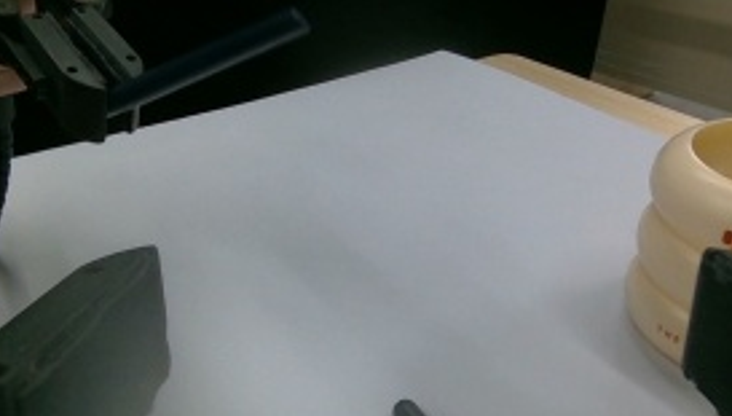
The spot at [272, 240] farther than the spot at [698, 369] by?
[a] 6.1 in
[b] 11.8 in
b
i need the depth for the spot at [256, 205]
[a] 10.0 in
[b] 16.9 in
b
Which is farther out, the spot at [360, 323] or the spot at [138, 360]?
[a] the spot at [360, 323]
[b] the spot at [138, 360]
a
